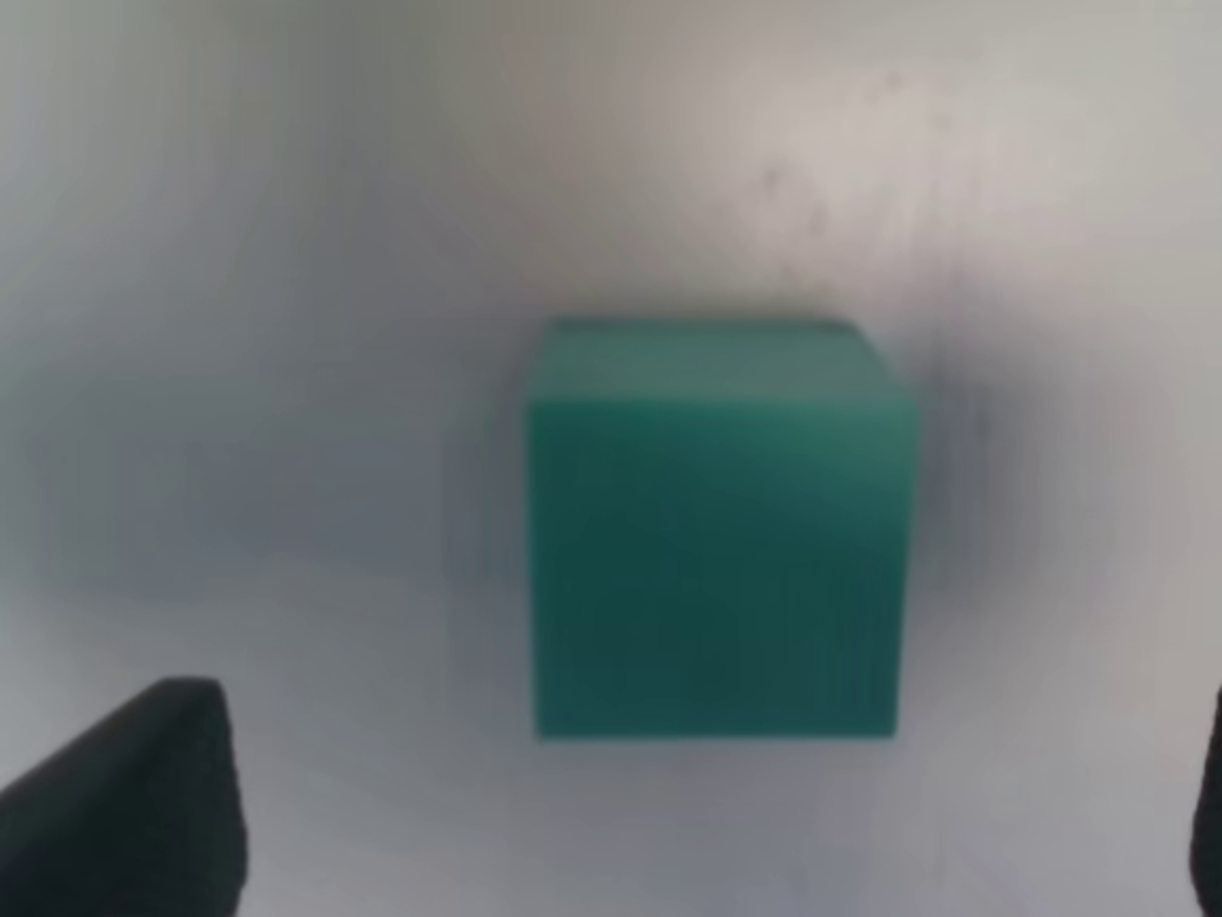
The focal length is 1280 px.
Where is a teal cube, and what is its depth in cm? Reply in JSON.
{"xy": [724, 465], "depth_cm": 13.0}
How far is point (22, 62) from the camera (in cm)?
14.8
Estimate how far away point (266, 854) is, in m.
0.188
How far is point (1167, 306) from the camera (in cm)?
16.3
